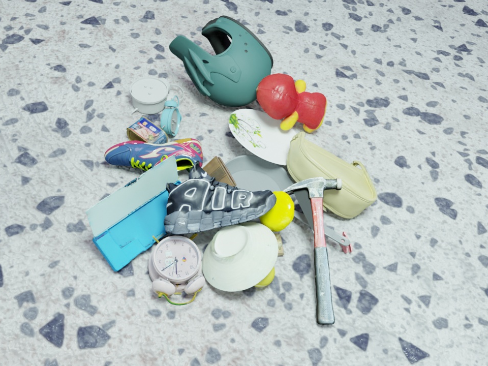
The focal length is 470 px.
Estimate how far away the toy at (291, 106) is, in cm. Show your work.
Opposite edges: (256, 100), (326, 100)
Actual span ≈ 19.0 cm
Apparent span = 326 - 256 = 70 px
Distance from the camera = focal length × actual span / apparent span = 470 × 19.0 / 70 = 127.6 cm
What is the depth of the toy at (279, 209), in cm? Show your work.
Opposite edges: (288, 194), (270, 229)
Actual span ≈ 8.9 cm
Apparent span = √((288 - 270)² + (229 - 194)²) = 39 px
Distance from the camera = focal length × actual span / apparent span = 470 × 8.9 / 39 = 107.3 cm
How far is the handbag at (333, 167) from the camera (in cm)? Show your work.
Opposite edges: (293, 138), (366, 208)
Actual span ≈ 25.5 cm
Apparent span = √((366 - 293)² + (208 - 138)²) = 101 px
Distance from the camera = focal length × actual span / apparent span = 470 × 25.5 / 101 = 118.7 cm
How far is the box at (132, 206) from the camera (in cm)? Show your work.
Opposite edges: (92, 240), (178, 178)
Actual span ≈ 23.6 cm
Apparent span = √((178 - 92)² + (240 - 178)²) = 106 px
Distance from the camera = focal length × actual span / apparent span = 470 × 23.6 / 106 = 104.6 cm
